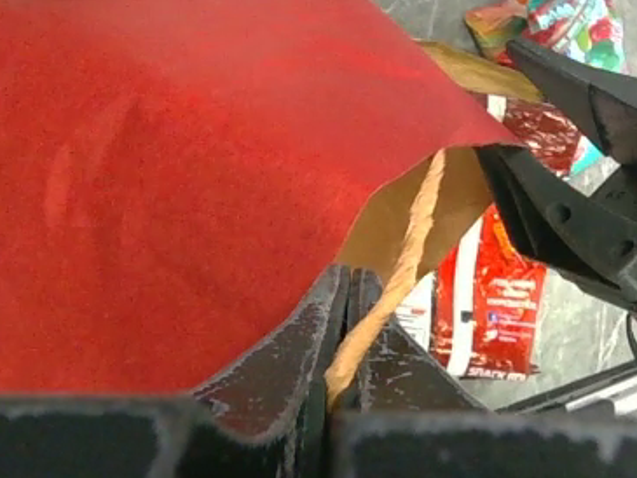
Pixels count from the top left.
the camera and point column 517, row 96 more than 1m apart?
no
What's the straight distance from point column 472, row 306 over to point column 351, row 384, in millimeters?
456mm
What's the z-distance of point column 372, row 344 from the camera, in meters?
0.101m
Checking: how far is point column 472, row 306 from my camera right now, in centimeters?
52.8cm
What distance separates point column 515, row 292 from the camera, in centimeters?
53.6cm
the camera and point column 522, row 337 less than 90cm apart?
yes
